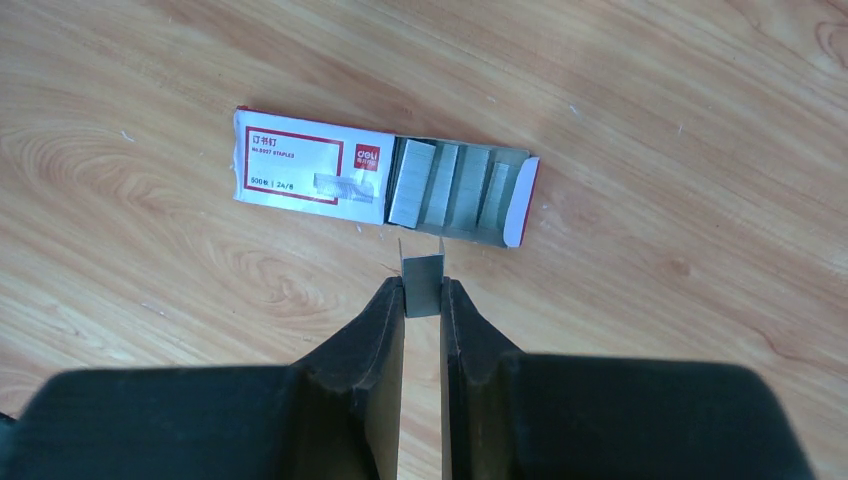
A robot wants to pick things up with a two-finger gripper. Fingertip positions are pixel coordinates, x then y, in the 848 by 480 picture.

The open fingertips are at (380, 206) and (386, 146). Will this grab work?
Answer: No

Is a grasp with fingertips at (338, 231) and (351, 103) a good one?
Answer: Yes

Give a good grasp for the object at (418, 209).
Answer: [[375, 243], [392, 104]]

